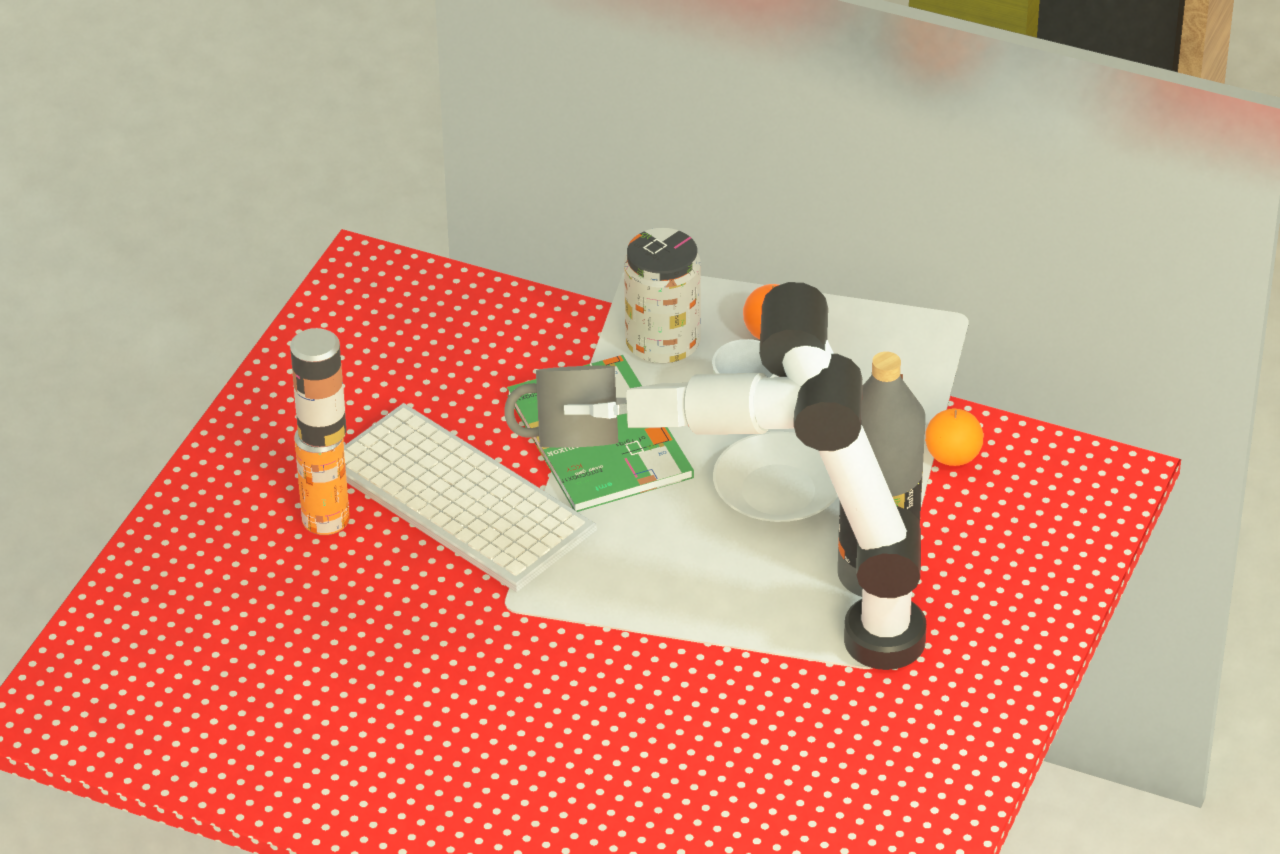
Q1. How far is the keyboard at (463,497) located from the plate at (773,478)? No need to be exact.
A1. 0.4 m

Q2. How far is the plate at (773,478) from me, looking through this camera? No need to be exact.
A2. 4.5 m

Q3. What's the depth to the keyboard at (463,497)? No need to be exact.
A3. 4.5 m

Q4. Is the surface at (1259,724) nearer to the point the photo was taken from than the mug at (561,394)?
A4. Nope

Q5. how far is it the mug at (561,394) to the can at (322,487)
No need to be exact.
A5. 0.4 m

